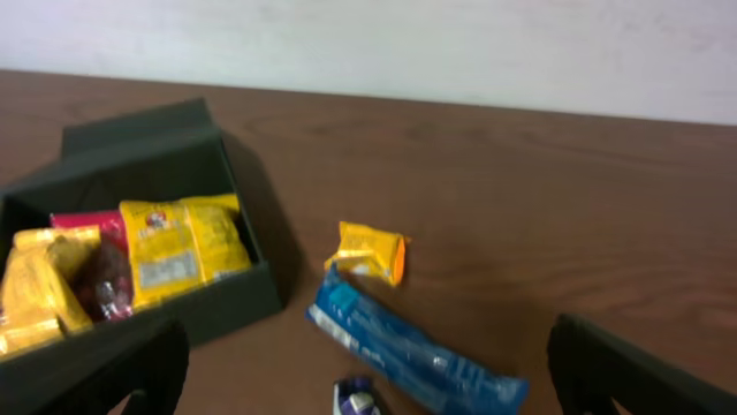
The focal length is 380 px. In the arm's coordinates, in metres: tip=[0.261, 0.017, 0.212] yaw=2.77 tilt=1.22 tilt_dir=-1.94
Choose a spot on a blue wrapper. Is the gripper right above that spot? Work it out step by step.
Blue wrapper: pixel (451, 385)
Going straight down, the gripper lands: below the image
Gap right in the image ≈ 0.058 m
Gap up in the image ≈ 0.055 m
Image right, in the arm's axes = (cos(yaw), sin(yaw)) = (cos(2.77), sin(2.77)) = (-0.932, 0.363)
Image up, in the arm's axes = (-sin(yaw), cos(yaw)) = (-0.363, -0.932)
Move = gap right × image right + gap up × image up = 0.058 × (-0.932, 0.363) + 0.055 × (-0.363, -0.932) = (-0.074, -0.030) m
Target = tip + move = (0.261, 0.017) + (-0.074, -0.030) = (0.187, -0.013) m
Distance to move = √((-0.074)² + (-0.030)²) = 0.080 m
Lined up (within 0.02 m)? 0.080 ≥ 0.02, so no
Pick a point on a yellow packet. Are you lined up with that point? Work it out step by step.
Yellow packet: pixel (370, 255)
Going straight down, the gripper lands: below the image
Gap right in the image ≈ 0.002 m
Gap up in the image ≈ 0.171 m
Image right, in the arm's axes = (cos(yaw), sin(yaw)) = (cos(2.77), sin(2.77)) = (-0.932, 0.363)
Image up, in the arm's axes = (-sin(yaw), cos(yaw)) = (-0.363, -0.932)
Move = gap right × image right + gap up × image up = 0.002 × (-0.932, 0.363) + 0.171 × (-0.363, -0.932) = (-0.064, -0.159) m
Target = tip + move = (0.261, 0.017) + (-0.064, -0.159) = (0.197, -0.142) m
Distance to move = √((-0.064)² + (-0.159)²) = 0.171 m
Lined up (within 0.02 m)? 0.171 ≥ 0.02, so no
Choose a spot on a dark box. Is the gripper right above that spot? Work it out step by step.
Dark box: pixel (144, 156)
Going straight down, the gripper lands: below the image
Gap right in the image ≈ -0.220 m
Gap up in the image ≈ 0.250 m
Image right, in the arm's axes = (cos(yaw), sin(yaw)) = (cos(2.77), sin(2.77)) = (-0.932, 0.363)
Image up, in the arm's axes = (-sin(yaw), cos(yaw)) = (-0.363, -0.932)
Move = gap right × image right + gap up × image up = -0.220 × (-0.932, 0.363) + 0.250 × (-0.363, -0.932) = (0.114, -0.313) m
Target = tip + move = (0.261, 0.017) + (0.114, -0.313) = (0.375, -0.296) m
Distance to move = √(0.114² + (-0.313)²) = 0.333 m
Lined up (within 0.02 m)? 0.333 ≥ 0.02, so no
